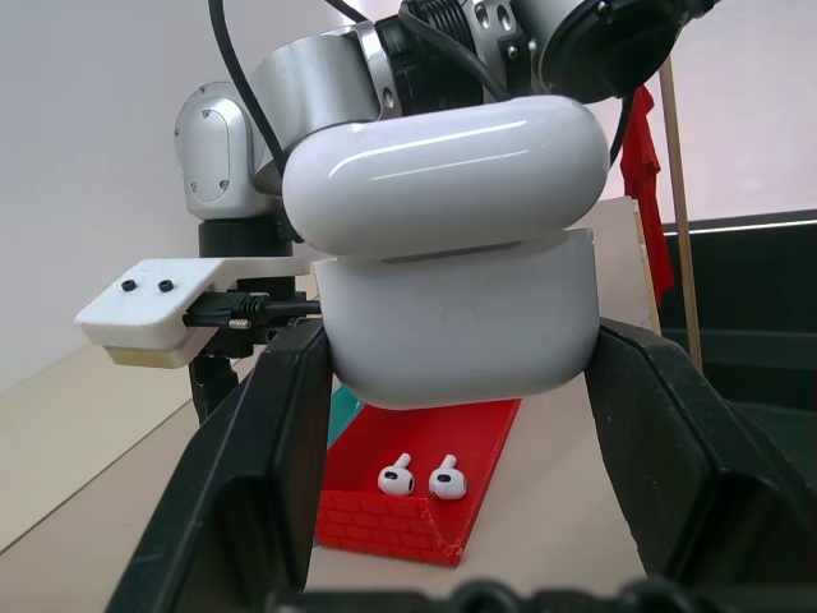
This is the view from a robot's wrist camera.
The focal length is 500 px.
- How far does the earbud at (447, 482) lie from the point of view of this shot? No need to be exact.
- 23 cm
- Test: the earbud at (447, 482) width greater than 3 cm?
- nope
